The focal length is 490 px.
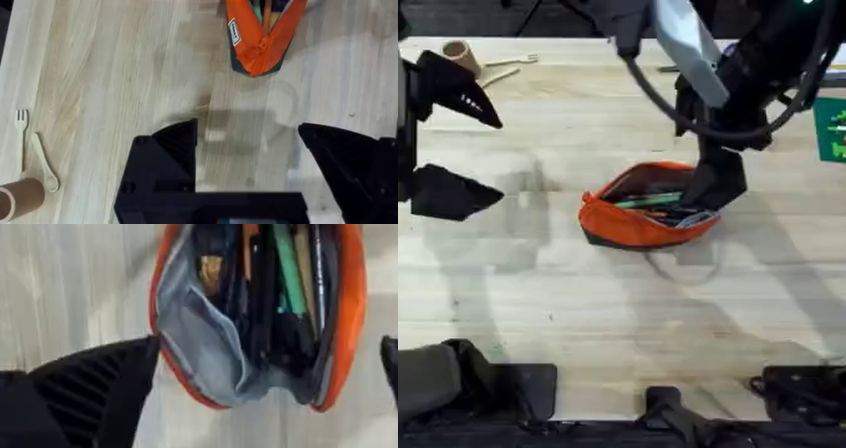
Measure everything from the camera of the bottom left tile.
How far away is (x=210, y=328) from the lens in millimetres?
324

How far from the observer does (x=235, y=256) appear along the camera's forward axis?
0.326 m

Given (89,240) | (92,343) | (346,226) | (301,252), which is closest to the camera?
(346,226)

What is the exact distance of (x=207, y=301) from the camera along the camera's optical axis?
321 millimetres

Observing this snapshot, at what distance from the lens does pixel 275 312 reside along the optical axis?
33.2 centimetres

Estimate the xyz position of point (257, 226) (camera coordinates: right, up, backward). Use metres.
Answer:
(0.036, 0.069, -0.302)

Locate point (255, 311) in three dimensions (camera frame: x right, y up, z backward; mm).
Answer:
(38, 17, -325)

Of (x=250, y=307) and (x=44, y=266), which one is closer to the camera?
(x=250, y=307)

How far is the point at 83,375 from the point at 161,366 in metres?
0.226

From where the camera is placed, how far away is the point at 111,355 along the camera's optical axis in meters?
0.171

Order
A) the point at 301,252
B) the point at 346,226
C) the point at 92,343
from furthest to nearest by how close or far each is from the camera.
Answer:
the point at 92,343 → the point at 301,252 → the point at 346,226

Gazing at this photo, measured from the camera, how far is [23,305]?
0.392 m

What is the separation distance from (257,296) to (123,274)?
108 millimetres

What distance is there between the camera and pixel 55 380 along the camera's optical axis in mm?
161

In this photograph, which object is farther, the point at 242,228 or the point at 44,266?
the point at 44,266

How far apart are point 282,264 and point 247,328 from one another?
0.165 feet

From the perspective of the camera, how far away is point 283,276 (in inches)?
12.43

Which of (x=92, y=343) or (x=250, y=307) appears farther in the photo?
(x=92, y=343)

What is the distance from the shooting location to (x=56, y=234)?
37.0 centimetres

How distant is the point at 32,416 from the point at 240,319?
0.679 ft

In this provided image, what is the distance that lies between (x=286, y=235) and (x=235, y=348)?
3.21 inches

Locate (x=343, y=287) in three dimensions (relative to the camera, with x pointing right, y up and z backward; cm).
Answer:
(7.8, 2.6, -25.6)

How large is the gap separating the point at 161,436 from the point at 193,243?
0.172 metres
